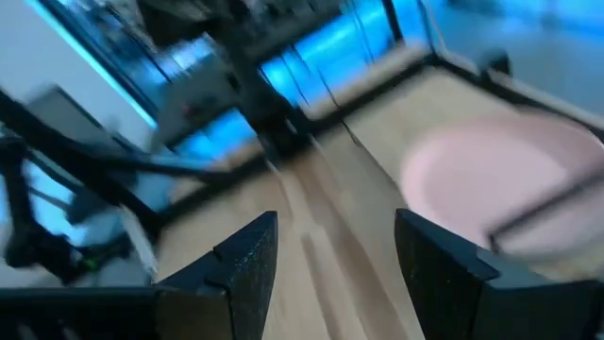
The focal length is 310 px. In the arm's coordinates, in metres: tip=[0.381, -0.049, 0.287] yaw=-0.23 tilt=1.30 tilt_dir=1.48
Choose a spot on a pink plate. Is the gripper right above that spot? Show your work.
Pink plate: pixel (487, 165)
Going straight down, the gripper lands: below the picture
Error right in the picture ≈ 0.120 m
Error up in the picture ≈ 0.212 m
Picture right, in the arm's axes = (cos(yaw), sin(yaw)) = (cos(-0.23), sin(-0.23)) = (0.974, -0.228)
Picture up, in the arm's axes = (-sin(yaw), cos(yaw)) = (0.228, 0.974)
Move = error right × picture right + error up × picture up = 0.120 × (0.974, -0.228) + 0.212 × (0.228, 0.974) = (0.165, 0.179) m
Goal = tip + move = (0.381, -0.049) + (0.165, 0.179) = (0.546, 0.130) m
Length of the move = √(0.165² + 0.179²) = 0.243 m
Lined up (within 0.02 m)? 0.243 ≥ 0.02, so no
